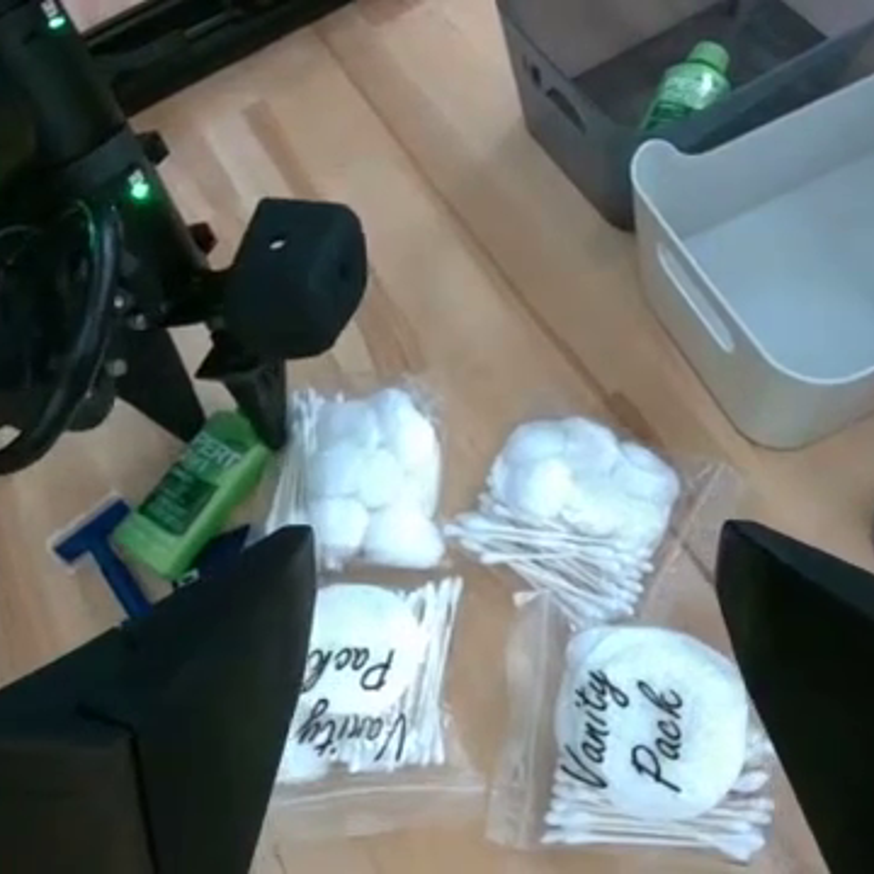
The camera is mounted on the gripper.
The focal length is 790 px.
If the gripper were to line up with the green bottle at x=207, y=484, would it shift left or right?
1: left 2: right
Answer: 1
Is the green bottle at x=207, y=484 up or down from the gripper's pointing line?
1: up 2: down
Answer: 2
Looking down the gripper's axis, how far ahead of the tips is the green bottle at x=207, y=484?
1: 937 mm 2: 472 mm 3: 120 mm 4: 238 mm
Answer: 4
